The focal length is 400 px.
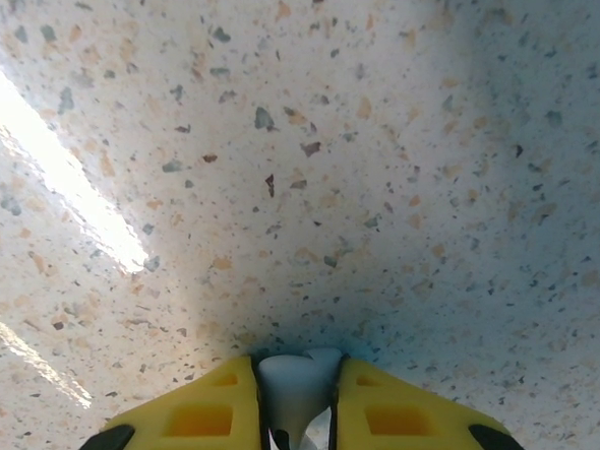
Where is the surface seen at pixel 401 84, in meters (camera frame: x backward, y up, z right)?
(-0.070, 0.024, 0.018)

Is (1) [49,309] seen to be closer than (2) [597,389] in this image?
Yes

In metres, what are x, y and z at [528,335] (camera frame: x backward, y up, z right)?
(-0.098, -0.028, 0.057)

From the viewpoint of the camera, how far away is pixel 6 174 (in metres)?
0.068

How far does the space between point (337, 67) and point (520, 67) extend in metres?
0.033

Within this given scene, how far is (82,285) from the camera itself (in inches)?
3.10

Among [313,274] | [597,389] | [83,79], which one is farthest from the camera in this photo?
[597,389]

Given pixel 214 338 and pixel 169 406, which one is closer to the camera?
pixel 169 406

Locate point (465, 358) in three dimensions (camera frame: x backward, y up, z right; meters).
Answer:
(-0.099, -0.033, 0.041)

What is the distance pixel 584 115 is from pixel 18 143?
102mm

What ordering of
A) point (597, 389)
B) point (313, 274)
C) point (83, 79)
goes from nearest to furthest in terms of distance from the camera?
1. point (83, 79)
2. point (313, 274)
3. point (597, 389)

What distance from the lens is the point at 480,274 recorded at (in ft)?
0.292

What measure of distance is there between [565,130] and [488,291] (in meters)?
0.037

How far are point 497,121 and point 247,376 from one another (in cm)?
6.9

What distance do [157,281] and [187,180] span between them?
2.3 cm

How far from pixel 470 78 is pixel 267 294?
5.6cm

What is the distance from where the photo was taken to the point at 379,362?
97 millimetres

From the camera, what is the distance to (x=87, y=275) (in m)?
0.078

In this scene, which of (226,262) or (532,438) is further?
(532,438)

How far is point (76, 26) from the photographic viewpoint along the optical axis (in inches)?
2.38

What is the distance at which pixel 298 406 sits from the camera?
8.4 centimetres

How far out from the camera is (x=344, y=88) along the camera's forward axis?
6.9 cm

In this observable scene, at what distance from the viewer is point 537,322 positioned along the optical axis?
9.7cm
